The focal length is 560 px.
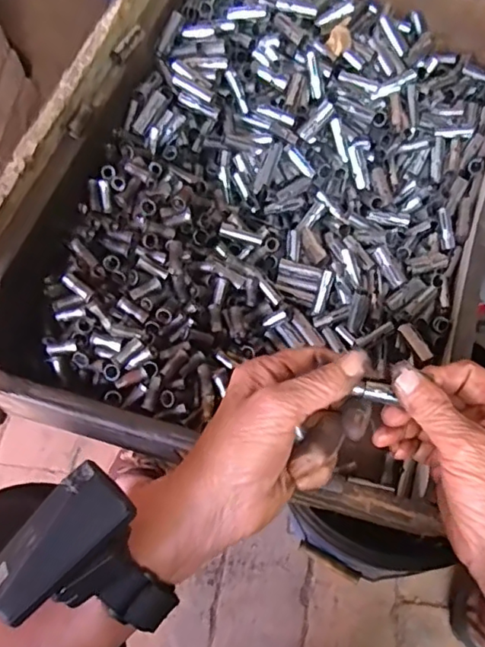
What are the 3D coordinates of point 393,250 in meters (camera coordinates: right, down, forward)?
(0.132, -0.062, 0.488)

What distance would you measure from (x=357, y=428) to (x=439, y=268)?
0.754ft

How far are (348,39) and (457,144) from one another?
5.47 inches

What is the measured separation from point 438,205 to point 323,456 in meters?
0.302

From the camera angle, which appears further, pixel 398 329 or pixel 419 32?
pixel 419 32

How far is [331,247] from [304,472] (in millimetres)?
239

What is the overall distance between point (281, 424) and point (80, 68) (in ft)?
1.067

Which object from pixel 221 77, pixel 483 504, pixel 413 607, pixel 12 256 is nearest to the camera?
pixel 483 504

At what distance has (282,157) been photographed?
0.526 m

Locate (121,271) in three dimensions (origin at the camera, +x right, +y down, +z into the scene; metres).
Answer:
(-0.092, -0.038, 0.444)

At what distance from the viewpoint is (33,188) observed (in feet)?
1.368

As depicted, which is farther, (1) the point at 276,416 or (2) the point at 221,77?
(2) the point at 221,77

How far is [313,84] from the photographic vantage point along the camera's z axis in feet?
1.719

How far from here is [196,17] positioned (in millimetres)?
534

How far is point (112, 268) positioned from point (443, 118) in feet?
1.127

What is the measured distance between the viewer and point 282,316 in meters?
0.478

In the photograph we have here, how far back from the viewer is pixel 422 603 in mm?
705

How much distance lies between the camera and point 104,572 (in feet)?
0.843

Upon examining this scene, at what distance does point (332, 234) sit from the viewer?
512 millimetres

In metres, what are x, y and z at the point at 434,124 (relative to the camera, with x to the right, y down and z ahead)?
(0.184, -0.188, 0.544)

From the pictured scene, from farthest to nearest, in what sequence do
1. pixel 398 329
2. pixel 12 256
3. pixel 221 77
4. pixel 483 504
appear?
1. pixel 221 77
2. pixel 398 329
3. pixel 12 256
4. pixel 483 504

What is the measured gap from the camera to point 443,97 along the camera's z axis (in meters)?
0.548

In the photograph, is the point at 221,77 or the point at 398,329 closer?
the point at 398,329
